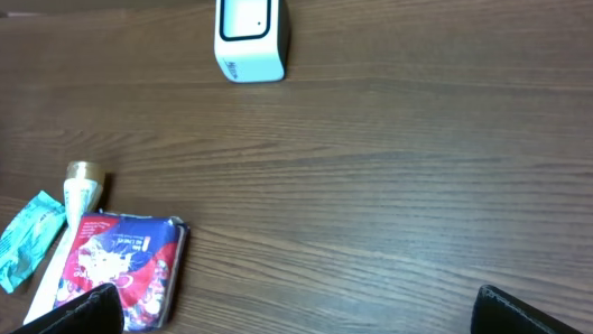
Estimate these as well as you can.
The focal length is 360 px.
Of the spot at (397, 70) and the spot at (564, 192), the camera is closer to the spot at (564, 192).
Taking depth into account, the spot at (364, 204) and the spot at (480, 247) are 0.124 m apart.
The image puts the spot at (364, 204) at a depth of 0.412 m.
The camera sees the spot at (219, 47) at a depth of 0.480 m.
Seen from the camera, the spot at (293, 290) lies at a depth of 0.397 m.
